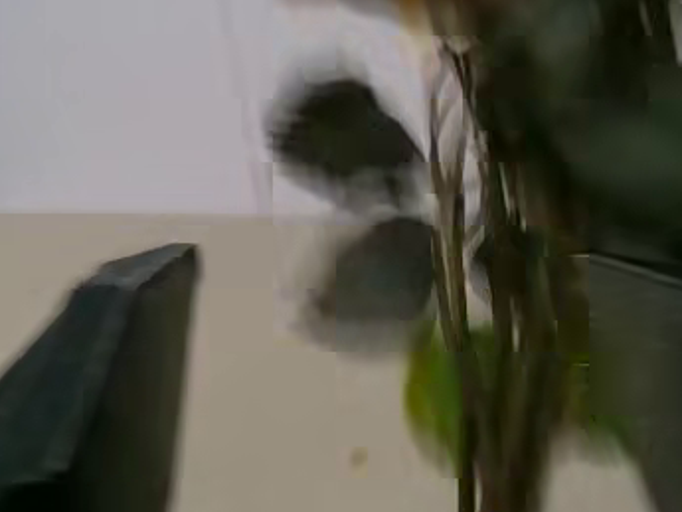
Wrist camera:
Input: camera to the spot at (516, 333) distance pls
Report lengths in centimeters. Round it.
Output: 13 cm
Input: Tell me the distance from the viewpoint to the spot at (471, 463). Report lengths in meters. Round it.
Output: 0.17 m
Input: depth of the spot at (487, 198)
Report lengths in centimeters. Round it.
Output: 12 cm
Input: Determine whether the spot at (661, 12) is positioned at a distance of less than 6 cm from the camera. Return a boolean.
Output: false
